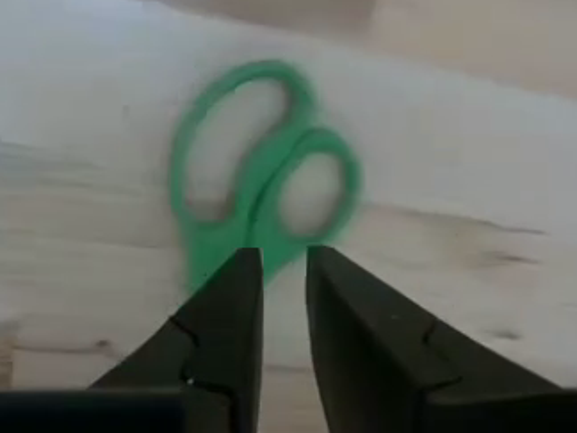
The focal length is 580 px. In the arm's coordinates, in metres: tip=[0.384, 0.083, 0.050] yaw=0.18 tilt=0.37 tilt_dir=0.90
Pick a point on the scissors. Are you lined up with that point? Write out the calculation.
Scissors: at (253, 228)
Going straight down, the gripper lands at: (220, 223)
Gap right in the picture: about 0.009 m
Gap up in the picture: about -0.002 m
Picture right, in the arm's axes = (cos(yaw), sin(yaw)) = (cos(0.18), sin(0.18)) = (0.984, 0.179)
Picture up, in the arm's axes = (-sin(yaw), cos(yaw)) = (-0.179, 0.984)
Move = gap right * picture right + gap up * picture up = 0.009 * (0.984, 0.179) + (-0.002) * (-0.179, 0.984) = (0.009, 0.000) m
Target = tip + move = (0.384, 0.083) + (0.009, 0.000) = (0.393, 0.083) m
Distance to move = sqrt(0.009^2 + 0.000^2) = 0.009 m
Lined up (within 0.02 m)? 0.009 < 0.02, so yes
